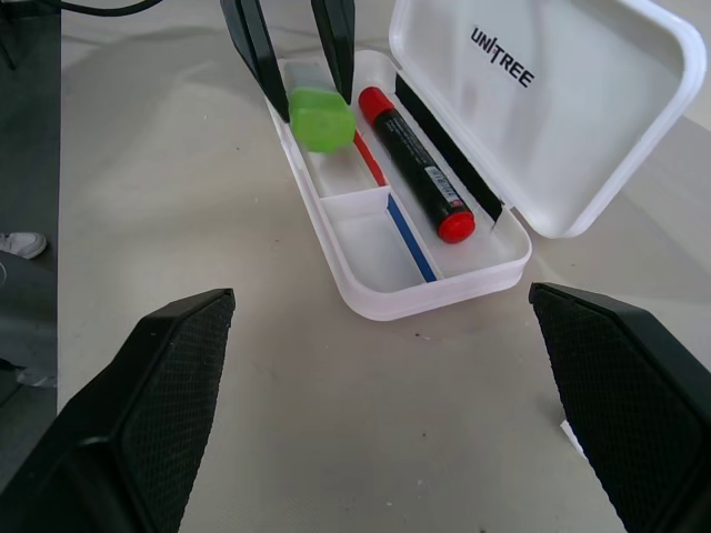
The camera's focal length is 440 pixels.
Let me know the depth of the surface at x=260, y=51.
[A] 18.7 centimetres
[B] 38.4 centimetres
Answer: [A] 18.7 centimetres
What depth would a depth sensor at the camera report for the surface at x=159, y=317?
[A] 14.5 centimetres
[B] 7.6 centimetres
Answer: [B] 7.6 centimetres
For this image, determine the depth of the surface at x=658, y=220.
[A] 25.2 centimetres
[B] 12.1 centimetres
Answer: [A] 25.2 centimetres
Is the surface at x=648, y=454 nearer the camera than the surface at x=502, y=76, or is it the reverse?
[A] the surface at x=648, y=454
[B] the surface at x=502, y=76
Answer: [A] the surface at x=648, y=454
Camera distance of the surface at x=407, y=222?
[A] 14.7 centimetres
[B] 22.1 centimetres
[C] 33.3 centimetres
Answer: [B] 22.1 centimetres
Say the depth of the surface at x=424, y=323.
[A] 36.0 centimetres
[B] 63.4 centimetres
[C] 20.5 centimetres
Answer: [C] 20.5 centimetres
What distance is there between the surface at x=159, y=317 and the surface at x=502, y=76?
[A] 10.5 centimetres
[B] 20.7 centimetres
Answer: [B] 20.7 centimetres
